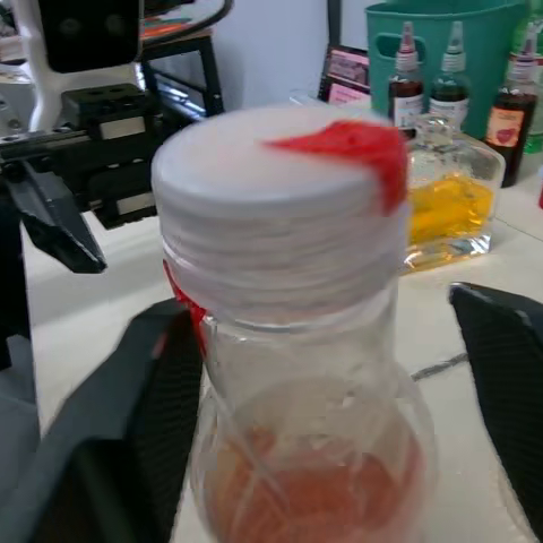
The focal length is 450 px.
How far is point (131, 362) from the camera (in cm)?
6.7
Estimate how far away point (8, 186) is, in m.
0.16
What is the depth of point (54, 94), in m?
0.19
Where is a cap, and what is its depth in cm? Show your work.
Location: (454, 59)
Edges: (453, 24), (453, 71)
Size in pixels = 71 - 24 = 47 px
Real size ≈ 4.3 cm
Depth = focal length · real size / size in pixels = 450 · 4.3 / 47 = 41.2 cm
